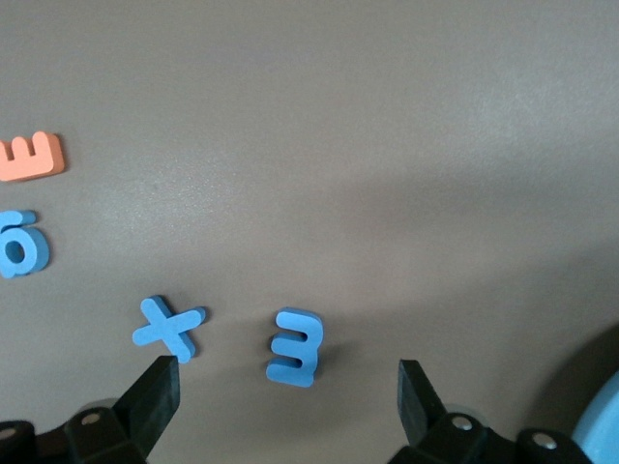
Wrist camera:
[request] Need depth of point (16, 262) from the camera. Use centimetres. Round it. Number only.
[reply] 19
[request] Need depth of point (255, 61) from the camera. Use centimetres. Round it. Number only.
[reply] 18
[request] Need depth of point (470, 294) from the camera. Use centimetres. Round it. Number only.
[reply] 19
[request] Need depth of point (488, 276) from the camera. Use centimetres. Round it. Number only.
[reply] 18
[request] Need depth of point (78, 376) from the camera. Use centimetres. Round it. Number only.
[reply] 20
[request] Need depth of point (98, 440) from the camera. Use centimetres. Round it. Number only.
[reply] 10
